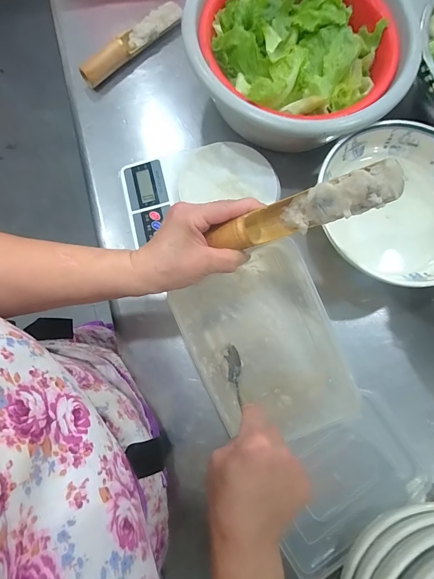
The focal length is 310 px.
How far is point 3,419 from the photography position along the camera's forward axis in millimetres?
149

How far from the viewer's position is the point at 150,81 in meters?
0.506

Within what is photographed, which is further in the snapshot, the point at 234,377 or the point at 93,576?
the point at 234,377

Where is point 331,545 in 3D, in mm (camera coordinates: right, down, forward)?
(139, 310, 377)

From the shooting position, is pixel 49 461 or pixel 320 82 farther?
pixel 320 82

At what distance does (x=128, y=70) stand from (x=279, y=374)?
53.4 centimetres

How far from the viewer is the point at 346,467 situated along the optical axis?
402 mm

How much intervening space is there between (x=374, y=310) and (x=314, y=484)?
24.3cm

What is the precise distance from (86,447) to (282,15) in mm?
577

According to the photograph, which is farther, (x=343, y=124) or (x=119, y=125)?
(x=119, y=125)

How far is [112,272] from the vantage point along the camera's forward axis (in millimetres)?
286

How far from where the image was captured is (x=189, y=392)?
1.364 feet

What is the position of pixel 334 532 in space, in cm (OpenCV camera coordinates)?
(14.4, 29.9, 38.2)

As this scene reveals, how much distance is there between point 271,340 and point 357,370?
0.137 metres

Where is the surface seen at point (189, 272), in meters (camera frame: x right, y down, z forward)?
(-0.025, -0.016, 0.286)

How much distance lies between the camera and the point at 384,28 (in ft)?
1.407

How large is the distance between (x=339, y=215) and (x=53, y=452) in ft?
0.841

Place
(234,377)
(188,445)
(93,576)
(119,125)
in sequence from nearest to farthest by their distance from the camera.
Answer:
(93,576) → (234,377) → (188,445) → (119,125)

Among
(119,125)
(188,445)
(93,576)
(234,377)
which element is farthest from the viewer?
(119,125)

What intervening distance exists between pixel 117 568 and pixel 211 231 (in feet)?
0.809

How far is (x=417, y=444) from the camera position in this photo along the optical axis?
1.355 feet

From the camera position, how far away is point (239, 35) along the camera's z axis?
0.410 meters

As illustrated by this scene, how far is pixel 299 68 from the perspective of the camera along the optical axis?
408 mm
